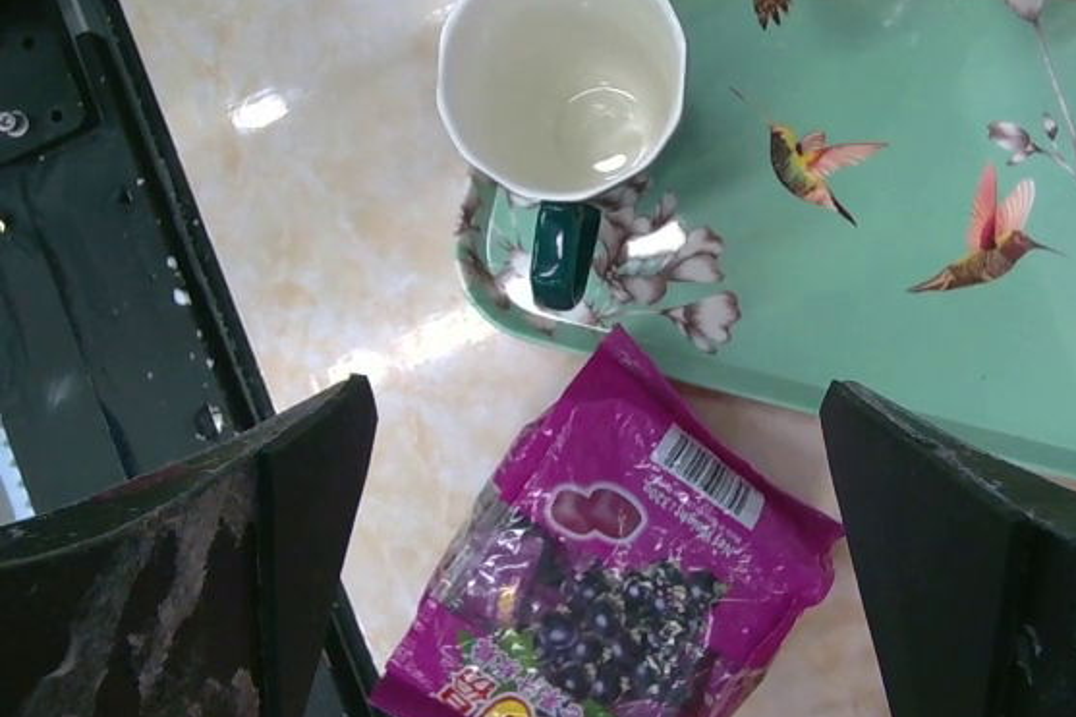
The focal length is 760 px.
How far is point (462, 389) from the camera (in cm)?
36.8
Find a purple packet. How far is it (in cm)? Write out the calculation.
Position in the image: (624, 580)
Endpoints: (478, 501), (740, 703)
Size in the image = sqrt((740 - 478)**2 + (703 - 501)**2) = 331 px
Physical size ~ 13.0 cm
Depth = focal length * physical size / size in the image = 760 * 13.0 / 331 = 29.8 cm
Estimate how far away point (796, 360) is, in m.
0.35
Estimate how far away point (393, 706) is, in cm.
31.1
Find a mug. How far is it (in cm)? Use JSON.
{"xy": [565, 47], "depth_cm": 29.3}
